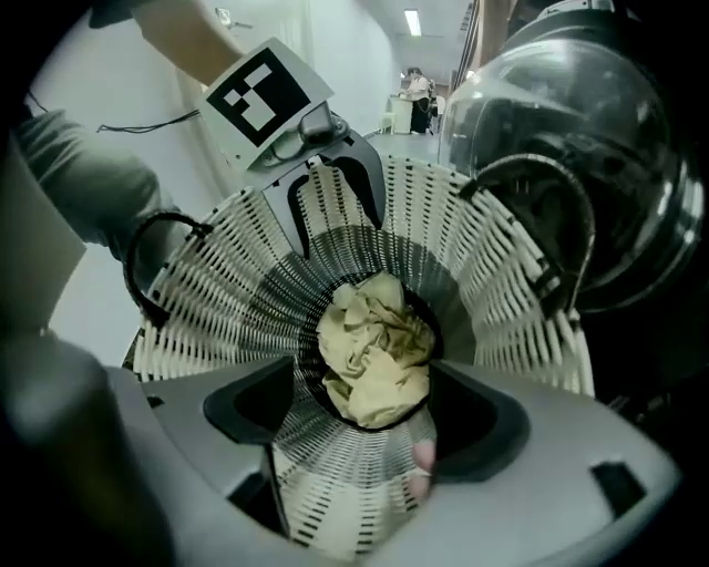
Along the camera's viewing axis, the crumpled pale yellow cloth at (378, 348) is 12.5 in out.
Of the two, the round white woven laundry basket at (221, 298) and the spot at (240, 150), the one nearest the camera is the spot at (240, 150).
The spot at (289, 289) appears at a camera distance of 13.0 in.
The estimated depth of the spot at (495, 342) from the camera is 4.8 in.
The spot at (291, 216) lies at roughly 5.4 in from the camera.
